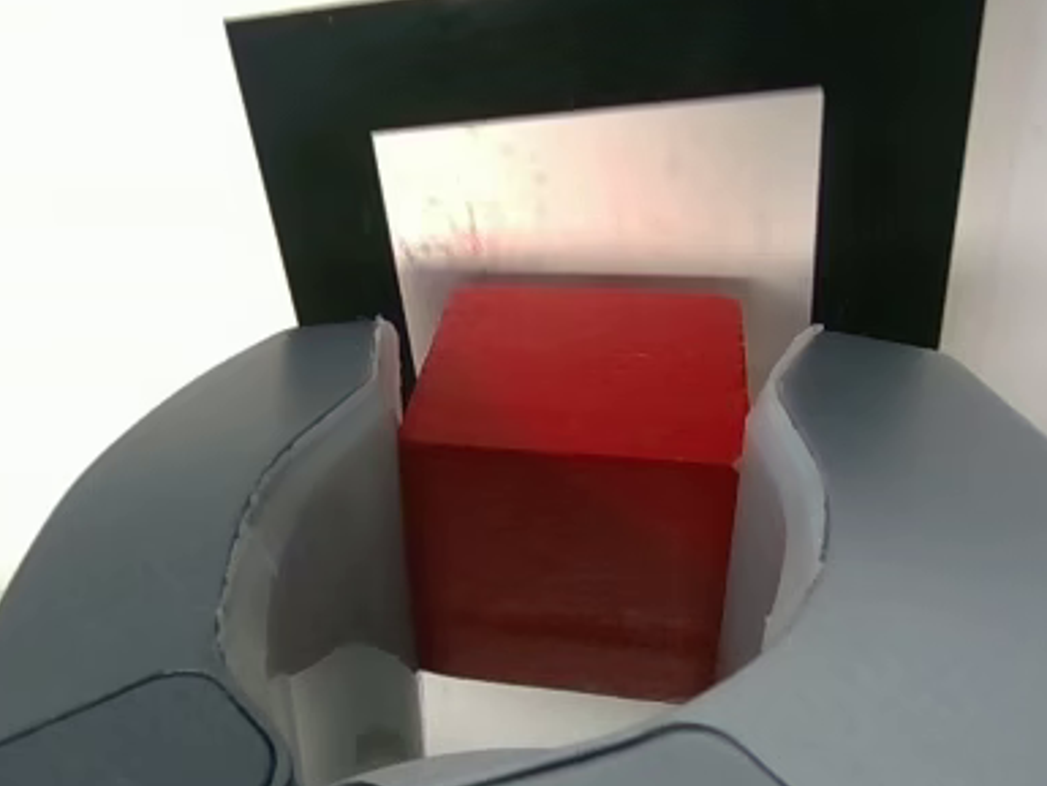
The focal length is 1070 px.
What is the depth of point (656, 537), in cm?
11.7
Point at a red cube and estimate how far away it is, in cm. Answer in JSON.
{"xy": [575, 488], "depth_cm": 11.6}
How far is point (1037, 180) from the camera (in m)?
0.139
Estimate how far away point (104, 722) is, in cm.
7.3
